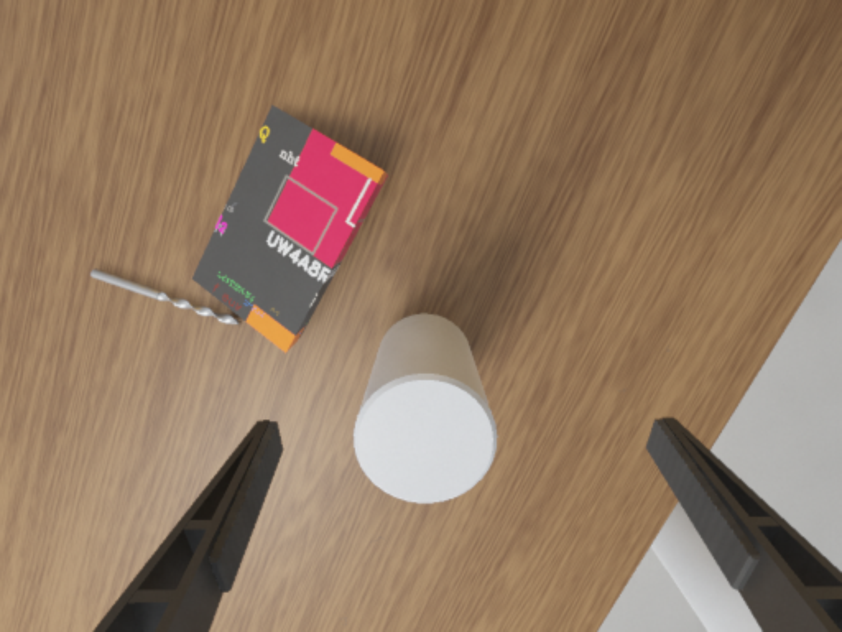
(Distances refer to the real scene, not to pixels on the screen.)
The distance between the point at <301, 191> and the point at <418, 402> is 4.1in.
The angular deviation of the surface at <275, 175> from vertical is 68 deg.
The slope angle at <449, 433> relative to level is 0 deg.
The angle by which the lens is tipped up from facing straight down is 14 deg.
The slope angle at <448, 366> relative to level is 90 deg.
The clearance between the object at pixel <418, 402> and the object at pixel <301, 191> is 1.3in.
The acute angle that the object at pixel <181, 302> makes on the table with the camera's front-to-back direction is 71 deg.
